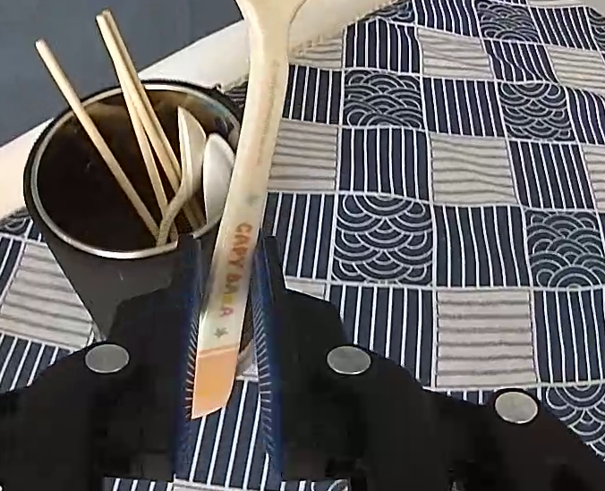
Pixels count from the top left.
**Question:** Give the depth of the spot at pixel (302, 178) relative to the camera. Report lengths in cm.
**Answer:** 42.0 cm

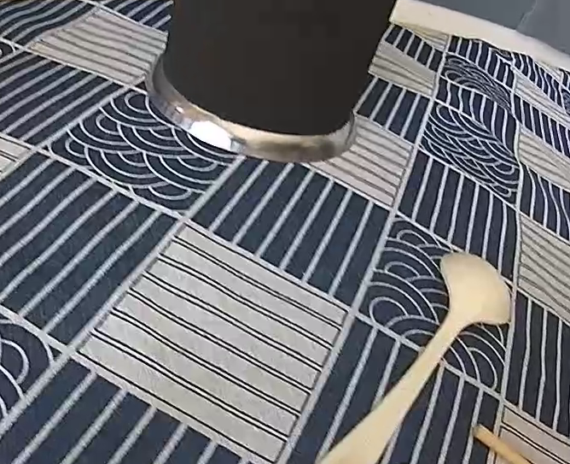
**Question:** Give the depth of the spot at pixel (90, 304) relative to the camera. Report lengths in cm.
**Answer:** 16.4 cm

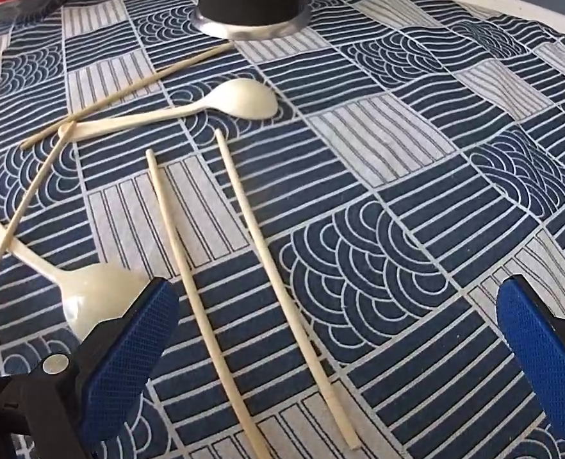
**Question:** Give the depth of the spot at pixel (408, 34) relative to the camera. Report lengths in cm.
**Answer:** 31.9 cm

